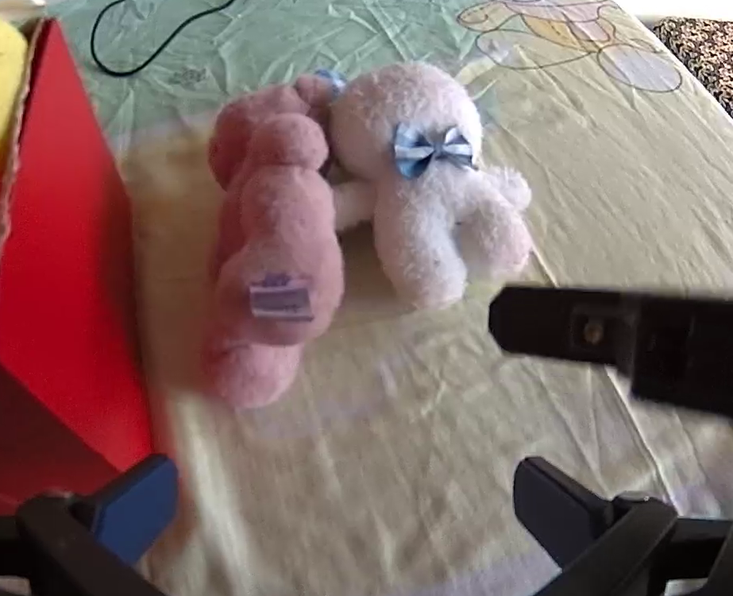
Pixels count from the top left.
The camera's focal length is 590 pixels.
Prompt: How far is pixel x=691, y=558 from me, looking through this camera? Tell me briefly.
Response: Pixel x=691, y=558 appears at a camera distance of 82 mm.

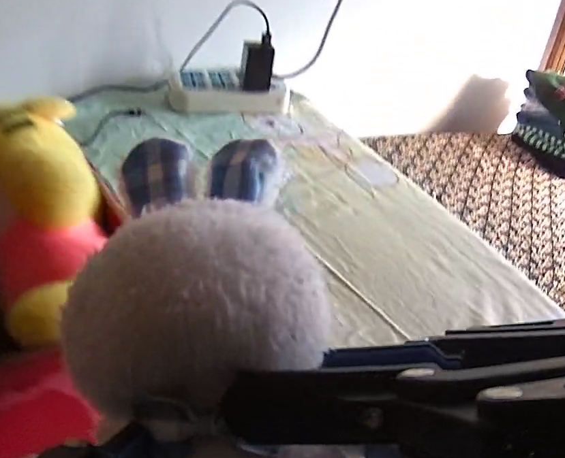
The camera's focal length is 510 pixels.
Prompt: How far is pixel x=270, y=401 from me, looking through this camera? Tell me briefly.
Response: Pixel x=270, y=401 appears at a camera distance of 109 mm.

